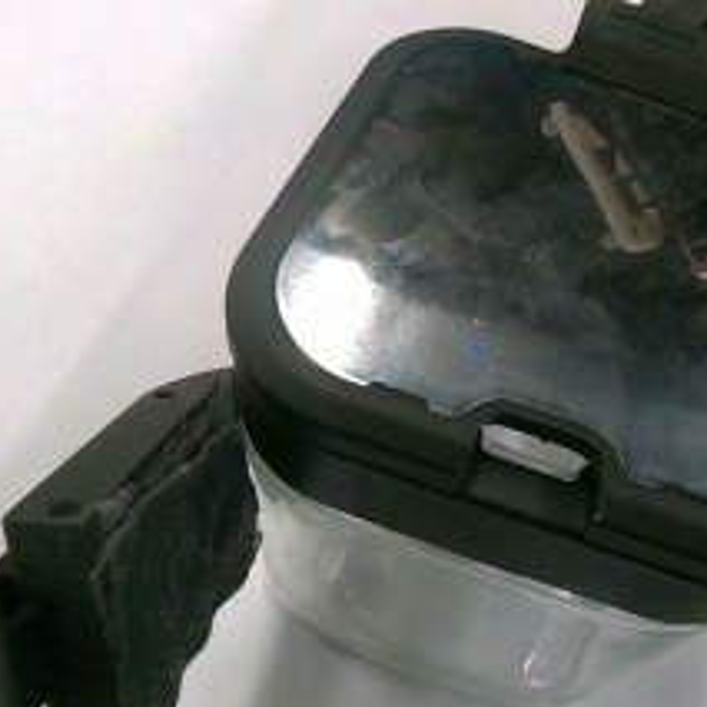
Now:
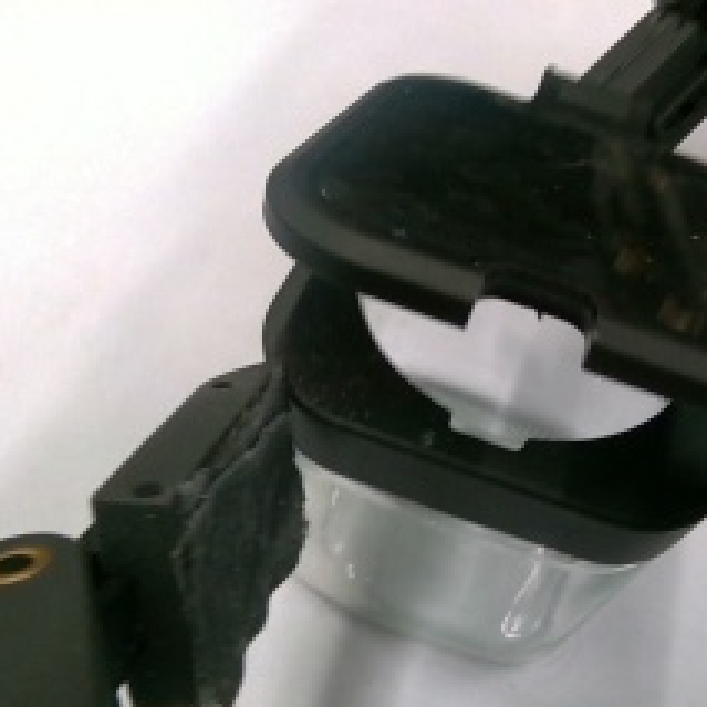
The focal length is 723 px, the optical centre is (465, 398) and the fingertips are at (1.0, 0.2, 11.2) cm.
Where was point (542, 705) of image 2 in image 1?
out of view
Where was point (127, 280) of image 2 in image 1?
[96, 259]
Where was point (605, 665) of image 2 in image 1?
out of view
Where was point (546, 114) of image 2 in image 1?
[585, 69]
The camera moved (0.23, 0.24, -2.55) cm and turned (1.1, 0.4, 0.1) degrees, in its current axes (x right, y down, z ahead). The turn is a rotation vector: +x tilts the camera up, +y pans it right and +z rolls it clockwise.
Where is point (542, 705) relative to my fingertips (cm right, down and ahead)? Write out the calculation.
In image 1: out of view, so can't triangulate
Estimated depth: about 16.2 cm
Right of the camera = (x - centre x) * depth / focal length = (542 - 465) * 16.2 / 723 = 1.7 cm
Down from the camera = (y - centre y) * depth / focal length = (705 - 398) * 16.2 / 723 = 6.9 cm
From the fingertips = (right, down, depth) - fingertips = (1.7, 6.9, 16.2) - (1.0, 0.2, 11.2) = (0.7, 6.7, 5.0) cm
Between the fingers? no
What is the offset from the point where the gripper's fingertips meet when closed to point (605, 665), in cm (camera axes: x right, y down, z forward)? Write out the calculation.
In image 1: out of view, so can't triangulate
Estimated depth: about 17.0 cm
Right of the camera = (x - centre x) * depth / focal length = (605 - 465) * 17.0 / 723 = 3.3 cm
Down from the camera = (y - centre y) * depth / focal length = (665 - 398) * 17.0 / 723 = 6.3 cm
From the fingertips = (right, down, depth) - fingertips = (3.3, 6.3, 17.0) - (1.0, 0.2, 11.2) = (2.3, 6.1, 5.8) cm
Between the fingers? no
